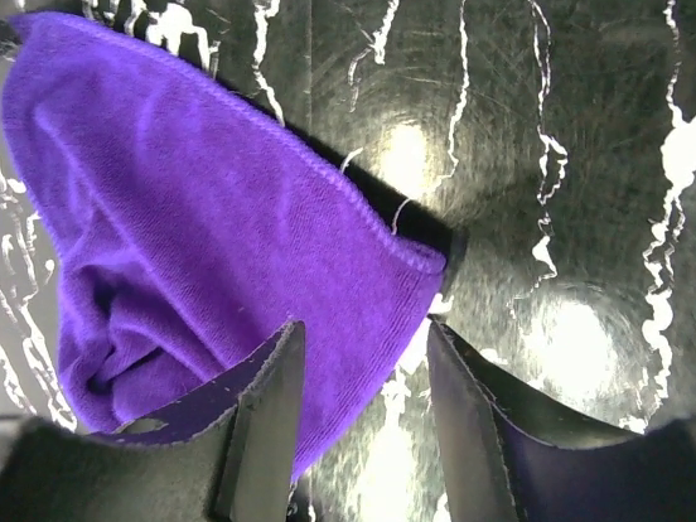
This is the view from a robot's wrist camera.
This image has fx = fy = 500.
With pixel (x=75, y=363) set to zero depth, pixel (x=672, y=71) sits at -116 mm.
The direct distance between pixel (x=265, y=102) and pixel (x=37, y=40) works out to 115 mm.
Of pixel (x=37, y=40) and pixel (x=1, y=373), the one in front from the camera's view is pixel (x=37, y=40).
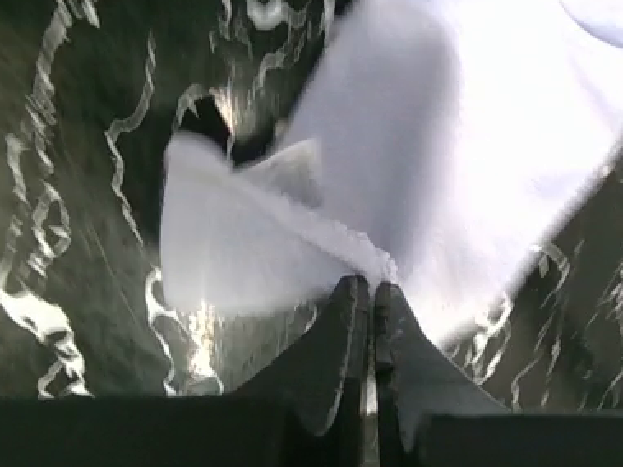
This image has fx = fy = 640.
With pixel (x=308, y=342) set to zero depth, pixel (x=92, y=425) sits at -69 mm.
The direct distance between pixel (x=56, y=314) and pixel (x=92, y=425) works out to 251 mm.
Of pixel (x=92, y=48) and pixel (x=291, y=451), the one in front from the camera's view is pixel (x=291, y=451).
